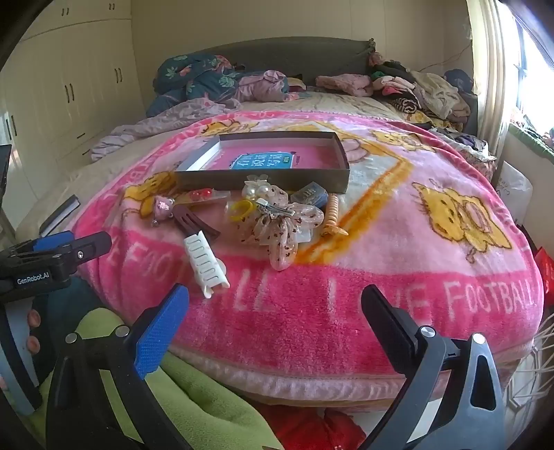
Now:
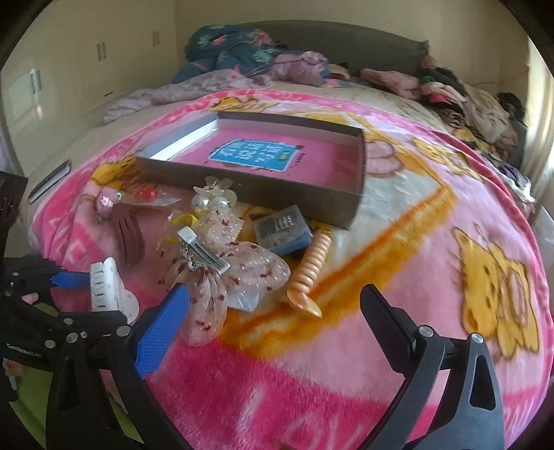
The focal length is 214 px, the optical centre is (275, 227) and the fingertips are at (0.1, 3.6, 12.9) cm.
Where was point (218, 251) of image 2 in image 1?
[283, 207]
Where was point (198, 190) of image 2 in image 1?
[248, 183]
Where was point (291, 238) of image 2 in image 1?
[317, 198]
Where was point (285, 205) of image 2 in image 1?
[304, 185]
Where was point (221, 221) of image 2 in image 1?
[278, 193]
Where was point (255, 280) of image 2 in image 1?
[308, 219]
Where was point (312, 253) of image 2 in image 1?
[331, 205]
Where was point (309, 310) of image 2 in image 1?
[341, 232]
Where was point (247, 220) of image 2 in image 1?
[287, 194]
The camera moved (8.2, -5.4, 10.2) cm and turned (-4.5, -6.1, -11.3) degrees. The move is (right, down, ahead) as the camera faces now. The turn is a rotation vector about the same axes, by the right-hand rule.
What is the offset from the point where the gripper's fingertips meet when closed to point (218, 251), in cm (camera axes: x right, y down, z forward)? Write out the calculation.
In image 1: (283, 207)
Lens distortion: small
Without the rotation = (283, 207) rotated by (4.5, 6.1, 11.3) degrees = (312, 194)
Shift in x = 312 - 218 = 94 px
Pixels from centre = 312 - 275 = 37 px
Depth = (focal length · move right - pixels from centre · move ahead) / shift = (214 · 8.2 - 37 · 10.2) / 94 = (1754.8 - 377.4) / 94 = 1377.4 / 94 = 14.7 cm
Right of the camera = (x - centre x) · depth / focal length = (218 - 275) · 14.7 / 214 = -3.9 cm
Down from the camera = (y - centre y) · depth / focal length = (251 - 227) · 14.7 / 214 = 1.6 cm
From the fingertips = (right, down, depth) - fingertips = (-3.9, 1.6, 14.7) - (0.1, 3.6, 12.9) = (-4.0, -2.0, 1.8) cm
If I closed now, would that point be between the fingertips? no
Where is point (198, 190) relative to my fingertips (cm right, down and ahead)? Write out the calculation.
In image 1: (248, 183)
Lens distortion: small
Without the rotation = (248, 183) rotated by (4.5, 6.1, 11.3) degrees = (281, 163)
Shift in x = 281 - 198 = 83 px
Pixels from centre = 281 - 275 = 6 px
Depth = (focal length · move right - pixels from centre · move ahead) / shift = (214 · 8.2 - 6 · 10.2) / 83 = (1754.8 - 61.2) / 83 = 1693.6 / 83 = 20.4 cm
Right of the camera ≈ -7.7 cm
Down from the camera ≈ -3.7 cm
From the fingertips = (right, down, depth) - fingertips = (-7.7, -3.7, 20.4) - (0.1, 3.6, 12.9) = (-7.8, -7.3, 7.5) cm
If I closed now, would that point be between the fingertips? no
